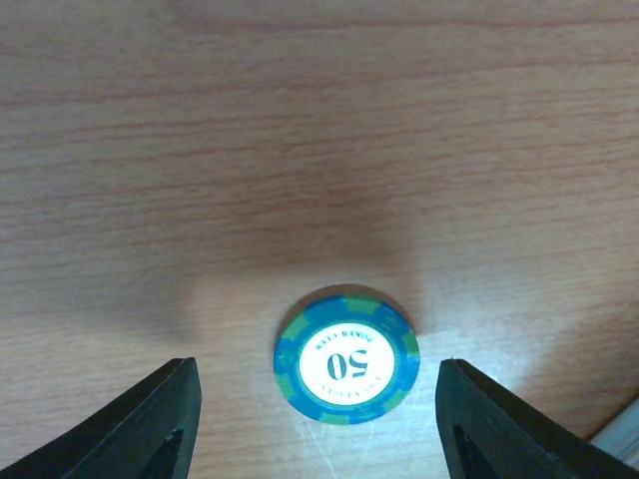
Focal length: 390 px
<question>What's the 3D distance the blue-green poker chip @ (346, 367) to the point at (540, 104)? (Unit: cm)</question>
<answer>8.2</answer>
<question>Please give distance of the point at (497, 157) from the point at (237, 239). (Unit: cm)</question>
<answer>6.7</answer>
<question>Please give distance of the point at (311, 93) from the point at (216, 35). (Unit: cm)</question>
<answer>2.4</answer>
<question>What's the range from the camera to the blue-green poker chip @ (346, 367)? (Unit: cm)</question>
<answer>10.7</answer>
